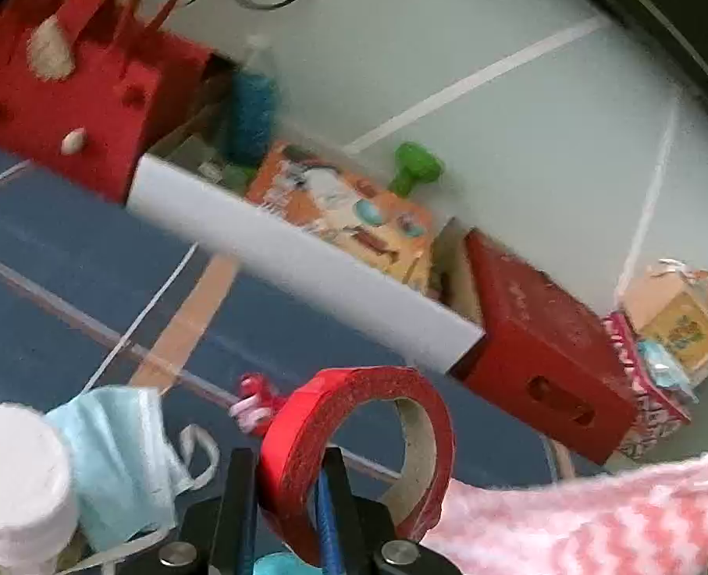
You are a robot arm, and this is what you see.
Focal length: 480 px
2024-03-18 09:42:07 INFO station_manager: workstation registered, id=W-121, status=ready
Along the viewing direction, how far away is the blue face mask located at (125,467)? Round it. 22 cm.
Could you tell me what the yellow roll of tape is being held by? The roll of tape is red rather than yellow, and it is held by the gripper's dark jaws.
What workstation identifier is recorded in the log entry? The recorded workstation identifier is W-121.
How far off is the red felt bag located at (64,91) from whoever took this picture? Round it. 41 cm.
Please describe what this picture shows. A gripper holds a roll of tape above a dark blue surface with a light blue face mask, a white container and a pink patterned cloth nearby, while boxes and bags stand along a pale wall in the background.
